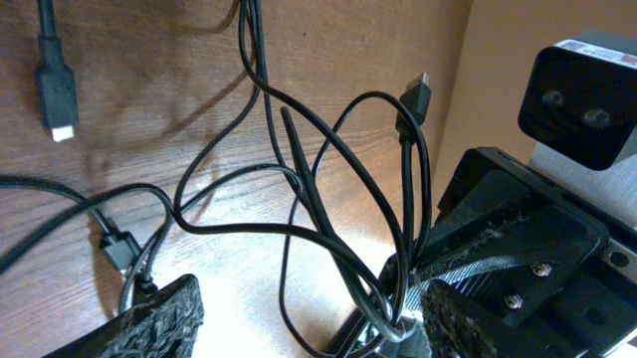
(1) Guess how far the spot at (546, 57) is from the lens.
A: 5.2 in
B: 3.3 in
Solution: A
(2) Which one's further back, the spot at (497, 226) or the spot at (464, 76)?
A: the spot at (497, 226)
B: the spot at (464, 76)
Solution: B
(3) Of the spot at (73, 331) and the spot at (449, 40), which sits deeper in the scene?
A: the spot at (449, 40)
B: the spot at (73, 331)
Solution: A
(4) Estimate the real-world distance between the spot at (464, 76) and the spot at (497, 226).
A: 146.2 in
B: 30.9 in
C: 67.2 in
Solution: B
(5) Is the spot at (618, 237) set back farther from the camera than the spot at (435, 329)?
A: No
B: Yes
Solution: B
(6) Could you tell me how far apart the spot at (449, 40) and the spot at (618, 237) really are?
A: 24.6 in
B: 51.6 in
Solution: A
